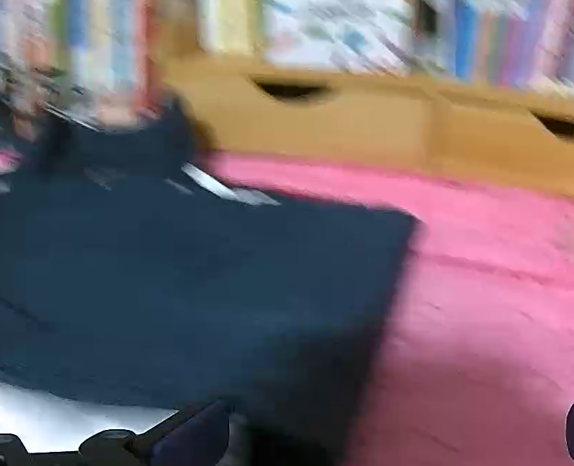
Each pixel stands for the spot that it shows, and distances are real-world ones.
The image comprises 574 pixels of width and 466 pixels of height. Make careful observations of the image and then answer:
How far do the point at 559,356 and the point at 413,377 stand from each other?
78 mm

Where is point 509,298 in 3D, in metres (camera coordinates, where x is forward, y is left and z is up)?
(0.279, -0.125, -0.036)

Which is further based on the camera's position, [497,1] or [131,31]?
[131,31]

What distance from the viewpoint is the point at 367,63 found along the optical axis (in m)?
0.42

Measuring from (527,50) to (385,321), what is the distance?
0.30m

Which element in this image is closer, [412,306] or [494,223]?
[412,306]

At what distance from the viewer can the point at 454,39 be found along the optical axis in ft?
1.38

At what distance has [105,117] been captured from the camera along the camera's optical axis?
1.622ft

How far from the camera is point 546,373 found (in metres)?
0.22

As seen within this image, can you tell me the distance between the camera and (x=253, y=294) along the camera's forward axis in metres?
0.25

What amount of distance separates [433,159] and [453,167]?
0.02 meters

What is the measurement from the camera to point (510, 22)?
15.52 inches

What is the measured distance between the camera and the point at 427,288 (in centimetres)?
29.2

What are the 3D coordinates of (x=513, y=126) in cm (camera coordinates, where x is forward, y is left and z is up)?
(40.0, -18.1, 9.1)

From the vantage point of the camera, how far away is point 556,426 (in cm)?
19.4

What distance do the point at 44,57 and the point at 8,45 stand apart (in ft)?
0.17

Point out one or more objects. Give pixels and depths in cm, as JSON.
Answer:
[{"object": "pink cover", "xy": [566, 314], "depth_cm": 26.4}, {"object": "jacket", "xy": [163, 286], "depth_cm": 26.0}]
